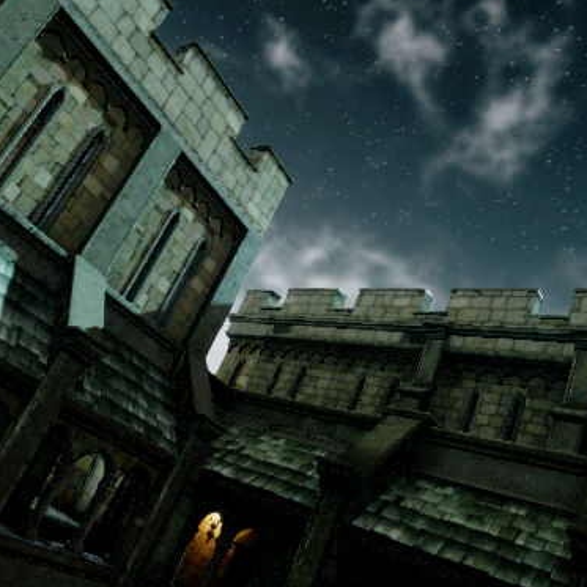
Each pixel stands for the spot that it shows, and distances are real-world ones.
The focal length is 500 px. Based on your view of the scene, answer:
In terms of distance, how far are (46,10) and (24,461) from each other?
297 inches

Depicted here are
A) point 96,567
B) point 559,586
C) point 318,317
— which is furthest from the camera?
point 318,317

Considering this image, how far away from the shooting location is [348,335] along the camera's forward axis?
52.0 feet

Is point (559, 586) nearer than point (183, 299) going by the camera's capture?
Yes

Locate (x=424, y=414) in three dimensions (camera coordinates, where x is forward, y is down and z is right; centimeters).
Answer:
(929, 227, 237)

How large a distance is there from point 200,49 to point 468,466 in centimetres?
1009

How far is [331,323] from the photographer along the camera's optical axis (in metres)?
16.4

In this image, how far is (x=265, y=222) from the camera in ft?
43.8

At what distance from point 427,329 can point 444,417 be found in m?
2.50

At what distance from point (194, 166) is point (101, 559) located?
8402 mm

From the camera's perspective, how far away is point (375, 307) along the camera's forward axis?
1599cm

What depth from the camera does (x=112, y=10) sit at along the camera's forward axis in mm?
10001

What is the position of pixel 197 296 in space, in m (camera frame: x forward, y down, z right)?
(11.83, 0.12, -2.30)

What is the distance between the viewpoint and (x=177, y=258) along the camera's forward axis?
1137 cm

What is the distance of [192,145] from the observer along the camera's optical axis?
11.5 meters

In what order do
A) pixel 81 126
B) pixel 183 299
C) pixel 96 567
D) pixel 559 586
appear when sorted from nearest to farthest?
1. pixel 559 586
2. pixel 96 567
3. pixel 81 126
4. pixel 183 299

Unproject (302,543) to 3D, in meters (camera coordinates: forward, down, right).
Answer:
(7.39, 3.89, 0.14)

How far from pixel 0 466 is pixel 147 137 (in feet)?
23.1

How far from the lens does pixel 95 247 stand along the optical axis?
9532 millimetres

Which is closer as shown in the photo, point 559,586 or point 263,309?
point 559,586

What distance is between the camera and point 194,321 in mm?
11688

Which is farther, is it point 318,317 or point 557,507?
point 318,317

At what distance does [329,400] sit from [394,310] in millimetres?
3318
